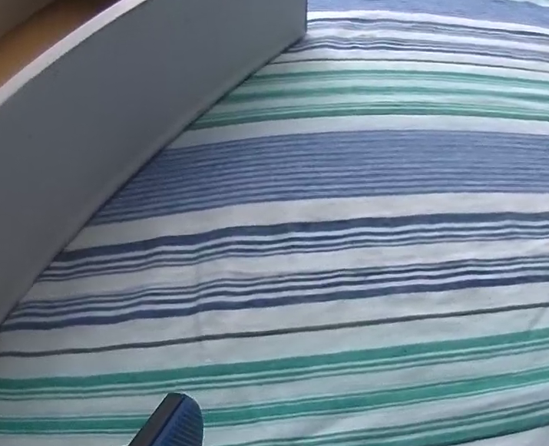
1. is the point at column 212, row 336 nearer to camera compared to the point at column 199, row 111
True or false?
true
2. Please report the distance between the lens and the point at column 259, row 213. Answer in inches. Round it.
It's roughly 10 inches from the lens.
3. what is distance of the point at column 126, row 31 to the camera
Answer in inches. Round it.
It's about 9 inches away.
